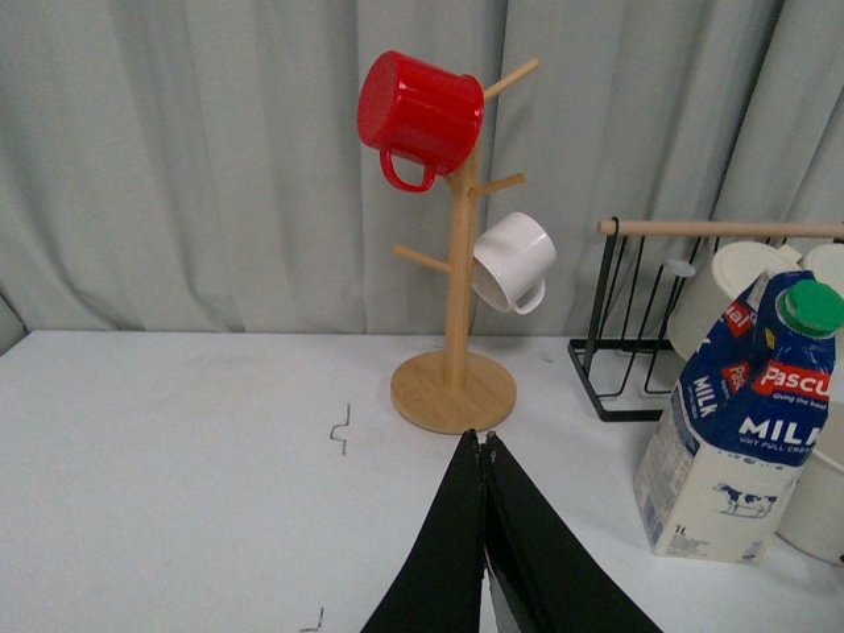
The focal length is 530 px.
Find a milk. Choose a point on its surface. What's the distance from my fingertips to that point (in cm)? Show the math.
Where the fingertips would meet: pixel (468, 435), depth ≈ 10.2 cm
Milk: pixel (736, 422), depth ≈ 30.0 cm
Ahead = object depth − fingertip depth = 30.0 − 10.2 = 19.8 cm
Right of the fingertips ≈ 17.2 cm
Down from the fingertips ≈ 3.5 cm
Straight-line distance = √(ahead² + right² + down²) = √(19.8² + 17.2² + 3.5²) = 26.5 cm
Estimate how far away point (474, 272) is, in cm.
49.0
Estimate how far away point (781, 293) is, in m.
0.295
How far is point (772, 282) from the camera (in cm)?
30.6
